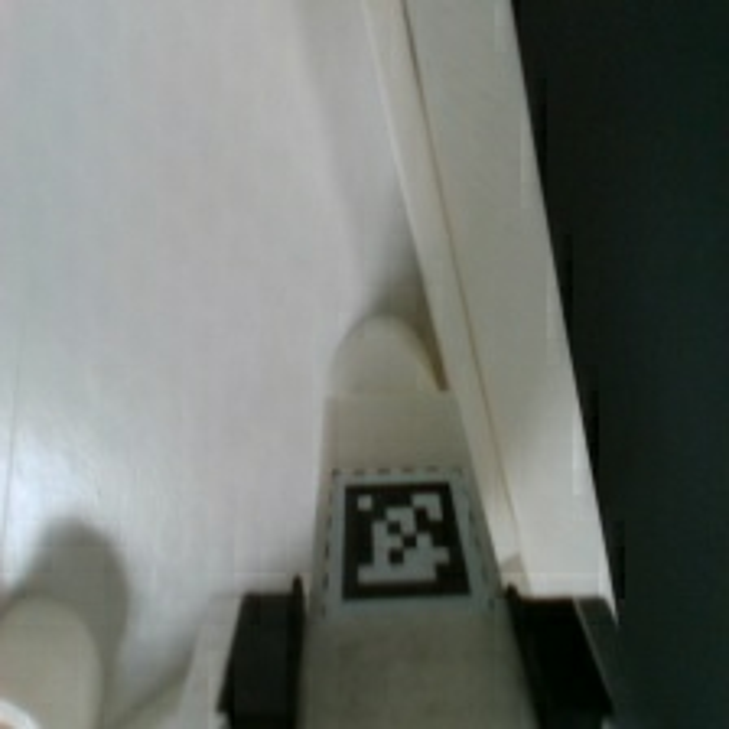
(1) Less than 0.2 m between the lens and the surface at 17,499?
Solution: Yes.
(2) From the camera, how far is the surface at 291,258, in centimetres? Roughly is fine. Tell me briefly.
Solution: In this image, the depth of the surface at 291,258 is roughly 14 cm.
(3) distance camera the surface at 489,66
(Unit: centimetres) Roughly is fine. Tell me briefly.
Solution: Looking through the camera, the surface at 489,66 is about 11 cm away.
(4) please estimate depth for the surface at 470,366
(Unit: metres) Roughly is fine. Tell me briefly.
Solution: The estimated depth of the surface at 470,366 from the camera is 0.12 m.
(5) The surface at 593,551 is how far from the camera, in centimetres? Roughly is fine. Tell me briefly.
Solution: Relative to the camera, the surface at 593,551 sits at a depth of 14 cm.
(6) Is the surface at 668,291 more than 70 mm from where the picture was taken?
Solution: Yes.
